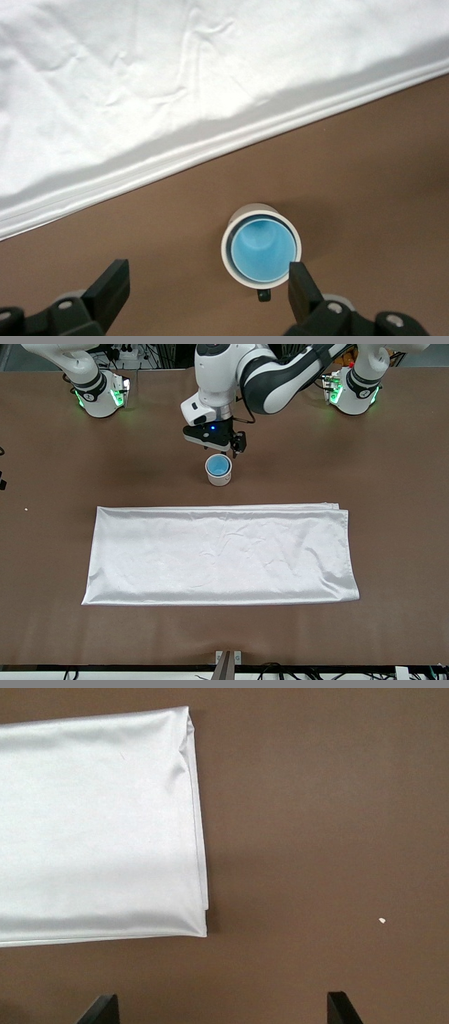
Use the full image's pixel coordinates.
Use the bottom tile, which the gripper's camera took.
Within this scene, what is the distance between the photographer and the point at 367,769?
520mm

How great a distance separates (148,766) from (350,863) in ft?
1.122

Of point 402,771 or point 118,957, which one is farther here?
point 118,957

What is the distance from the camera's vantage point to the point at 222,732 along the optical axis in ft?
1.765

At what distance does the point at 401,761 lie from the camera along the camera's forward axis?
0.514 m

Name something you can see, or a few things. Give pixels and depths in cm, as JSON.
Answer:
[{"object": "small white crumb", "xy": [382, 920], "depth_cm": 54.0}]

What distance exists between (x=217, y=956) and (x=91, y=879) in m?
0.236

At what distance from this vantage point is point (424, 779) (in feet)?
1.681

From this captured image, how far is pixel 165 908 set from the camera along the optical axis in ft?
1.844

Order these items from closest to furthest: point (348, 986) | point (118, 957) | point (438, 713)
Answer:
point (438, 713) → point (348, 986) → point (118, 957)

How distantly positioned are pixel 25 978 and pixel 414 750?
72.9 centimetres

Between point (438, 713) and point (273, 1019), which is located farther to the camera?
point (273, 1019)

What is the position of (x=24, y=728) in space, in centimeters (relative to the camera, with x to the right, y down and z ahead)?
(-30.3, -19.4, 56.4)

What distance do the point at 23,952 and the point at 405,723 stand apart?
71.2 centimetres

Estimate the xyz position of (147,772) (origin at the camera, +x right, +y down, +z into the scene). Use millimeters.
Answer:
(-115, -126, 546)

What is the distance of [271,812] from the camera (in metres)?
0.542

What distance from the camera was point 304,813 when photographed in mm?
537

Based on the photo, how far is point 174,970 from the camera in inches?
23.07
